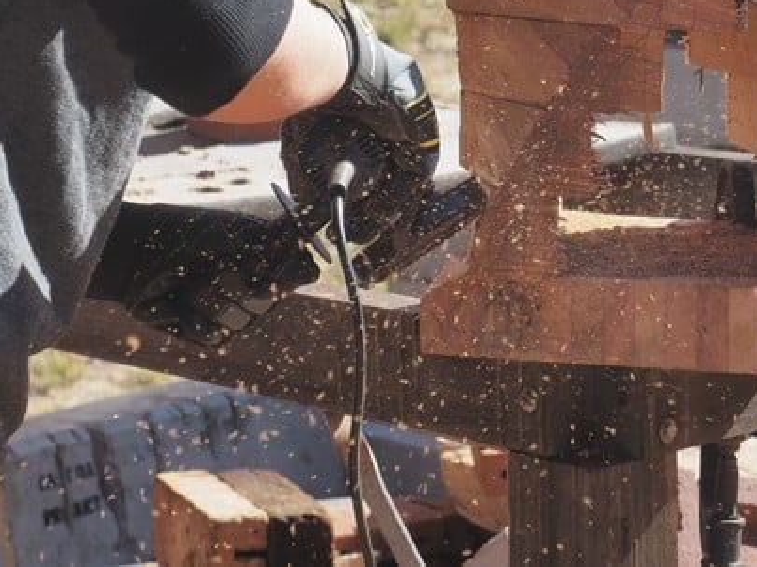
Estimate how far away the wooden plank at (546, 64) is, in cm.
212.3
